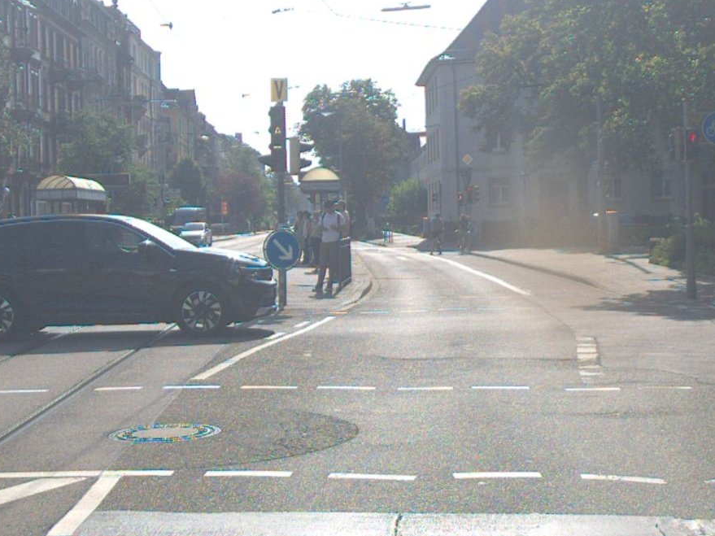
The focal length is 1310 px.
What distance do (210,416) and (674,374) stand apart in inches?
191

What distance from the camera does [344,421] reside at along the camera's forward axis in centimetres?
986

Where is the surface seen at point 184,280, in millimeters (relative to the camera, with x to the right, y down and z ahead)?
(-2277, 154, 17381)

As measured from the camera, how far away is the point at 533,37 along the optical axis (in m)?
67.0

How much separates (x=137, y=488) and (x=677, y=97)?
25.1 metres

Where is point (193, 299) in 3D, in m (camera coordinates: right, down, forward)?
(-2.11, 0.39, 17.04)

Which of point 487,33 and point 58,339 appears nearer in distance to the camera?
point 58,339

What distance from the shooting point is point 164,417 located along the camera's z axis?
32.8ft

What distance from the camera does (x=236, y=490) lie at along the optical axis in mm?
7392

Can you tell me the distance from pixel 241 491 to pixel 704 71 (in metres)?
24.3

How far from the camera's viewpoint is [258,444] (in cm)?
873

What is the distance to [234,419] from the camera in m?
9.88

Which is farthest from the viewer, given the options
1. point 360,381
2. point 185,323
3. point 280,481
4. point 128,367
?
point 185,323

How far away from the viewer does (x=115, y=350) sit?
1565 centimetres

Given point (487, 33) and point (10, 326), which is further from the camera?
point (487, 33)

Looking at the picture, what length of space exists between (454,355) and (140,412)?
5.00m

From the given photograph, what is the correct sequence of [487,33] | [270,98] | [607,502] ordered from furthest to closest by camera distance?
[487,33] > [270,98] > [607,502]

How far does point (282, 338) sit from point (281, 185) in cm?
639

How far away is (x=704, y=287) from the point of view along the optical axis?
2624 centimetres

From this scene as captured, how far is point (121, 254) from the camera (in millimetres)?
17255

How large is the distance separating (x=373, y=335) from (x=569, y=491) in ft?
31.7

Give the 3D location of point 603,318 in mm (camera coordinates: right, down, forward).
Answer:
(3559, 693, 18957)

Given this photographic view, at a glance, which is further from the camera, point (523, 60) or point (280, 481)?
point (523, 60)
